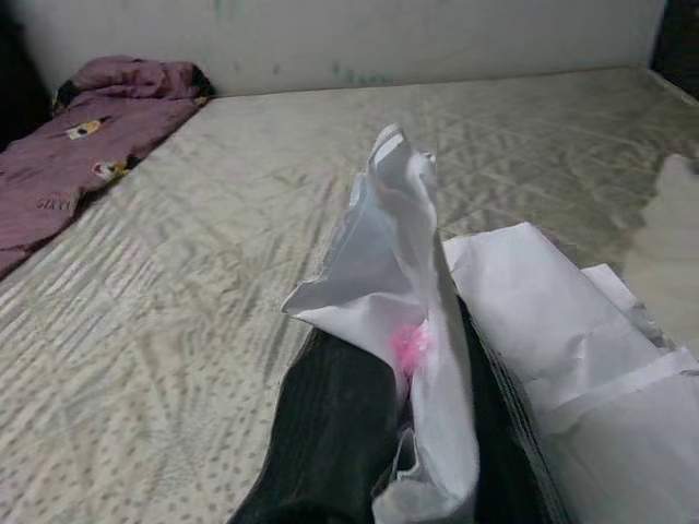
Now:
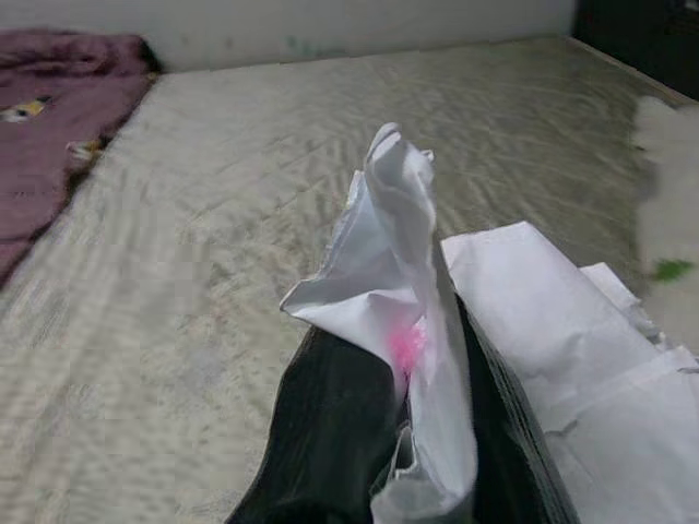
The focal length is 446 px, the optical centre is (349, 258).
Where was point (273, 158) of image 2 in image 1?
[263, 190]
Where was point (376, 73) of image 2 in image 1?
[408, 104]
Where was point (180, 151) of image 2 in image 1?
[189, 175]
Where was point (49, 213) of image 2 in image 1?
[55, 227]
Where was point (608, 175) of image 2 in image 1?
[616, 243]
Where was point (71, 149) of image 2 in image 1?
[98, 168]
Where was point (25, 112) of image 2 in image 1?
[84, 131]
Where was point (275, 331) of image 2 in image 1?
[168, 376]
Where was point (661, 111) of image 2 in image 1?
[684, 173]
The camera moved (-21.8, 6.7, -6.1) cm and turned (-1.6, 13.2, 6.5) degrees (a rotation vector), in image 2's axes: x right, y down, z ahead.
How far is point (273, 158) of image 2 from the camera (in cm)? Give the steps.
In image 1: (263, 190)
Lens distortion: small
Without the rotation = (263, 190) rotated by (1.6, -13.2, -6.5) degrees = (140, 189)
Disparity in x = 140 − 273 = -133 px
Pixels from centre = 140 − 349 = -209 px
Depth = (focal length × move right − pixels from centre × move ahead) / disparity = (446 × (-21.8) − (-209) × (-6.1)) / (-133) = (-9722.8 − 1274.9) / (-133) = -10997.7 / (-133) = 82.7 cm
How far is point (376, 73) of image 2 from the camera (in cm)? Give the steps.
In image 1: (408, 104)
Lens distortion: small
Without the rotation = (408, 104) rotated by (1.6, -13.2, -6.5) degrees = (286, 90)
Disparity in x = 286 − 376 = -90 px
Pixels from centre = 286 − 349 = -63 px
Depth = (focal length × move right − pixels from centre × move ahead) / disparity = (446 × (-21.8) − (-63) × (-6.1)) / (-90) = (-9722.8 − 384.3) / (-90) = -10107.1 / (-90) = 112.3 cm
